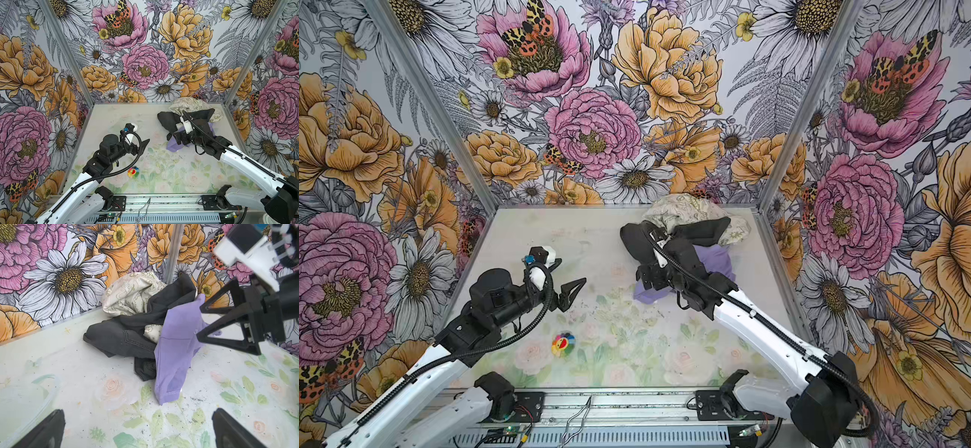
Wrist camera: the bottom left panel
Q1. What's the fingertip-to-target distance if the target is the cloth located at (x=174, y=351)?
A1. 30.7 cm

